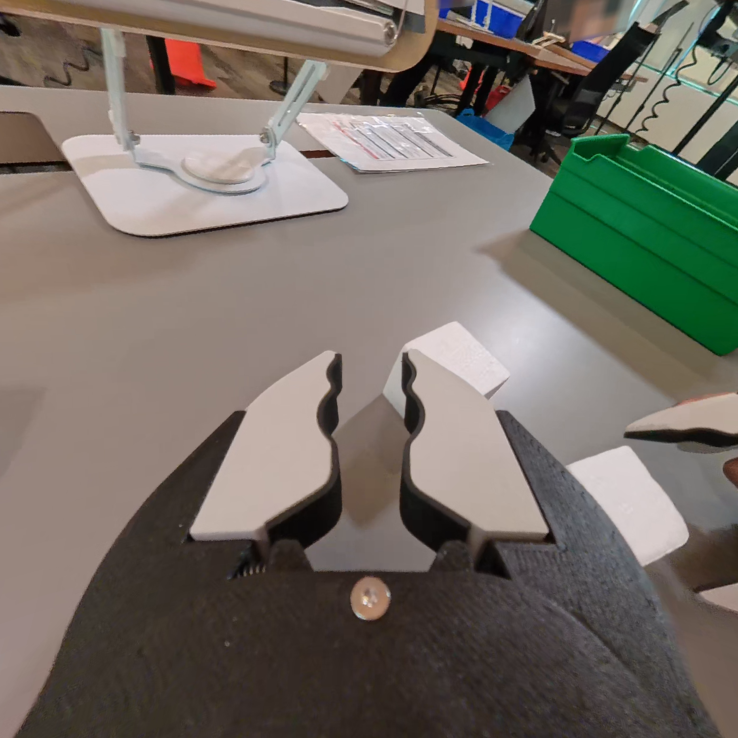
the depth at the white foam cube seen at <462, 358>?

0.187 meters

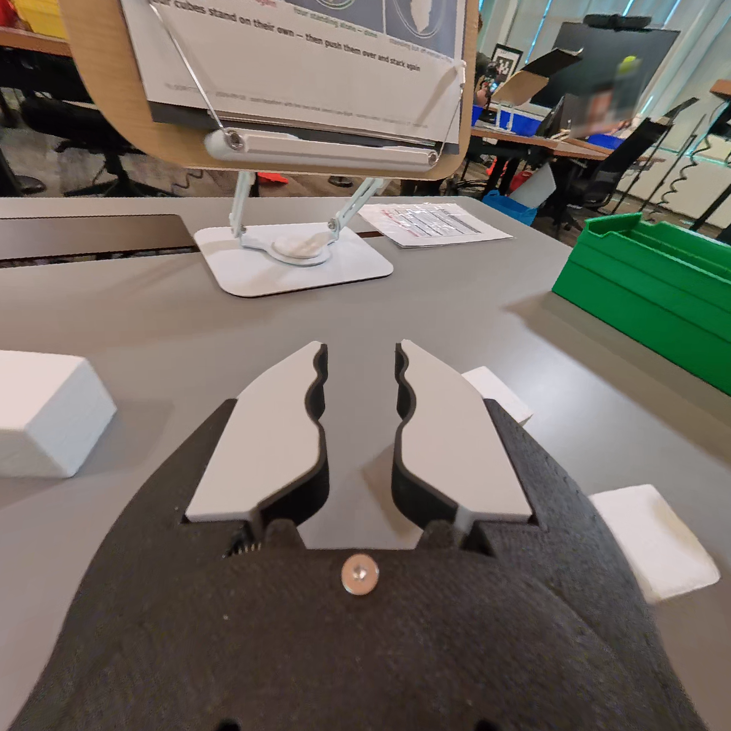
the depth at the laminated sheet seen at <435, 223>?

0.598 meters

